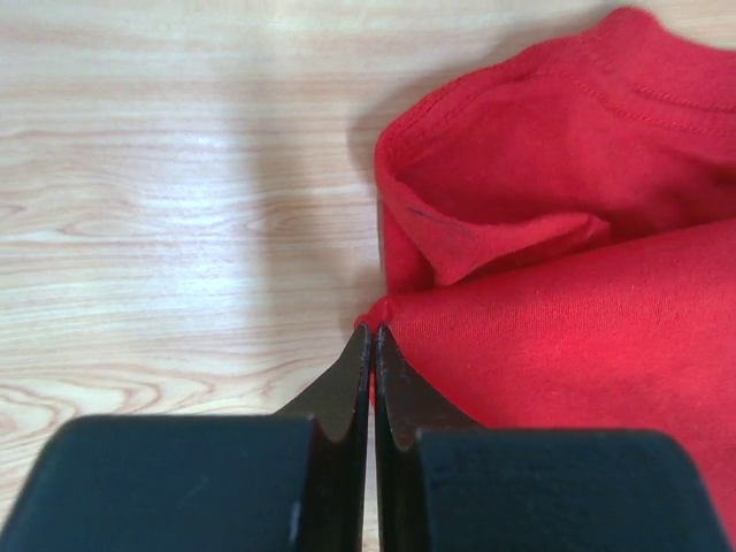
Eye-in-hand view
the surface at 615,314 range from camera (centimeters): 15.0
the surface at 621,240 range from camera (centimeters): 16.0
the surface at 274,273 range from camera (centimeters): 15.0
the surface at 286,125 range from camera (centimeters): 13.2
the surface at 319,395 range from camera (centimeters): 8.9
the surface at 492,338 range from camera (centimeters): 15.2
